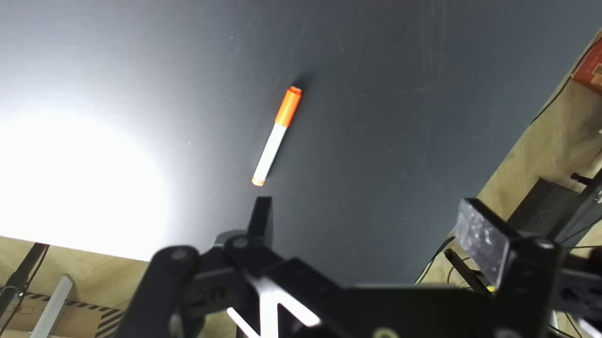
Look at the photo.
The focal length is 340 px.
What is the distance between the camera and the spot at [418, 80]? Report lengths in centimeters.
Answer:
It's about 46.2 centimeters away.
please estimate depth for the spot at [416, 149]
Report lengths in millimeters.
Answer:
That's 515 millimeters.
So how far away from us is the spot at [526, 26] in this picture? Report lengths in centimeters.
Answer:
That's 46.1 centimeters.
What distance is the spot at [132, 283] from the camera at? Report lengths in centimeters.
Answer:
137.5 centimeters, roughly.
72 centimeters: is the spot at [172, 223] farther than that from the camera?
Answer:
no
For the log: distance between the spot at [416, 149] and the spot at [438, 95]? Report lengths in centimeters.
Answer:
Close to 8.4 centimeters.
